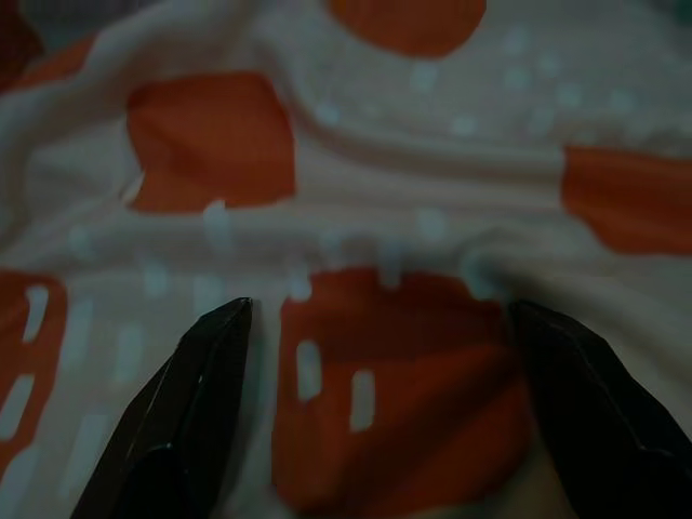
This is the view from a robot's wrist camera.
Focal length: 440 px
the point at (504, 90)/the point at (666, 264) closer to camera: the point at (666, 264)
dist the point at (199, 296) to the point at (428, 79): 3.8 inches
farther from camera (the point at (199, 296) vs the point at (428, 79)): the point at (428, 79)
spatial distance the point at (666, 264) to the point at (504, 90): 2.7 inches
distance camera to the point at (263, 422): 3.6 inches
